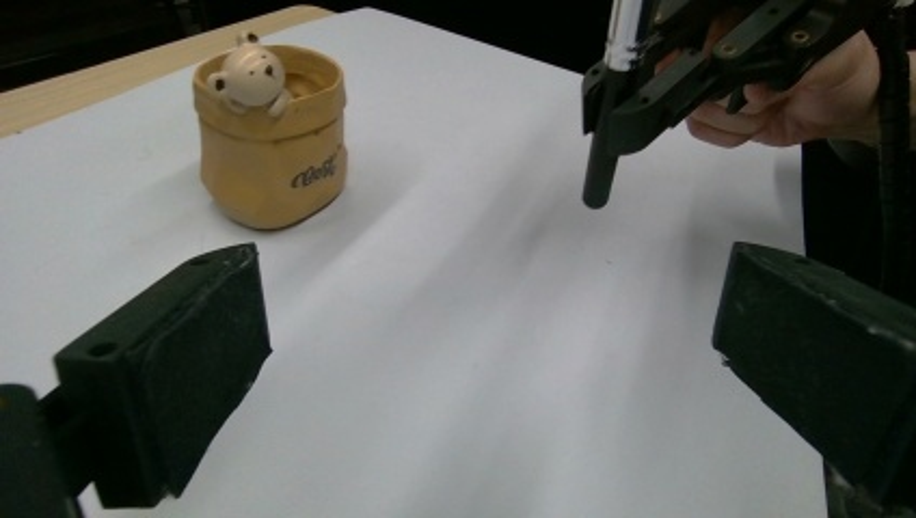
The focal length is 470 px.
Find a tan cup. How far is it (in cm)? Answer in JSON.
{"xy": [271, 156], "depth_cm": 23.7}
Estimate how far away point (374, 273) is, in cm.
25.8
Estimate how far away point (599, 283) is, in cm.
27.8
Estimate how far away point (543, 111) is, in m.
0.434
